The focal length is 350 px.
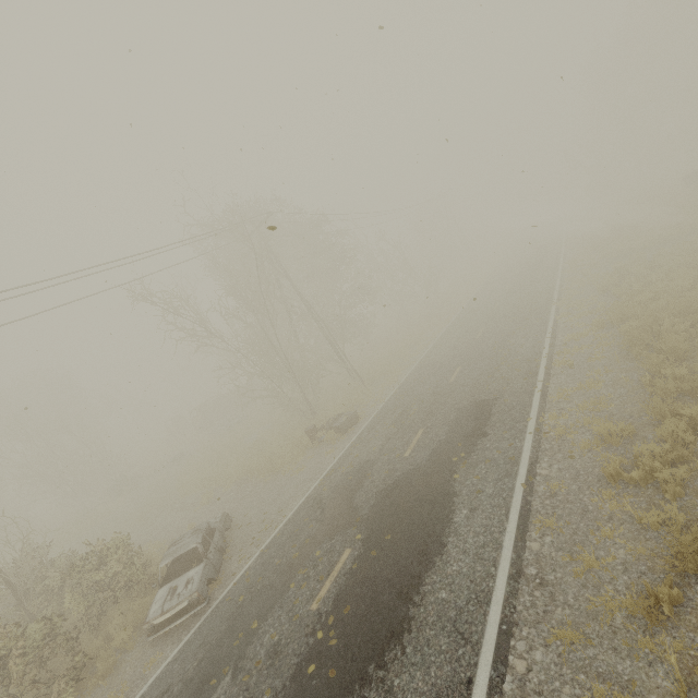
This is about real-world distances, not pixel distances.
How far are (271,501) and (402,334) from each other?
65.6ft

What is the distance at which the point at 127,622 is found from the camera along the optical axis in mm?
10328

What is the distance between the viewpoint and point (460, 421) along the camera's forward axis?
1134cm

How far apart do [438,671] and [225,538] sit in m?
9.23

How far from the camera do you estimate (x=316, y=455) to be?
1557 cm

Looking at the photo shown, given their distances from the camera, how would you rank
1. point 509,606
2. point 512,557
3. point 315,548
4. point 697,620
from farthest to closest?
1. point 315,548
2. point 512,557
3. point 509,606
4. point 697,620

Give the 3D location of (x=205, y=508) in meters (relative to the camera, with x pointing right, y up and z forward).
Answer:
(-6.95, -7.75, 16.92)

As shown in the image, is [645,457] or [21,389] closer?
[645,457]

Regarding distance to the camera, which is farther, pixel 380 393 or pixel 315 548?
pixel 380 393

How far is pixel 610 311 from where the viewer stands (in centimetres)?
1279

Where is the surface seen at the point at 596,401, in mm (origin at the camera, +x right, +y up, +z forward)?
(6481, -1388, 9156)

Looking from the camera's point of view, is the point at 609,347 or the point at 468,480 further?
the point at 609,347

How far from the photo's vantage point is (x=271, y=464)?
17.6 meters

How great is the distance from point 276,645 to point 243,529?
6244 mm

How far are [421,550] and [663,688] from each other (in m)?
3.90

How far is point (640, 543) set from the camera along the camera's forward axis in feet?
18.1

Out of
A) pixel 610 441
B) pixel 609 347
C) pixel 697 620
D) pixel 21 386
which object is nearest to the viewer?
pixel 697 620

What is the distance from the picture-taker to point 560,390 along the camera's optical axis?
34.7ft

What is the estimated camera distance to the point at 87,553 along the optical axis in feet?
36.7

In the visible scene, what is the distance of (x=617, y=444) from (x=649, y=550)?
2650 millimetres
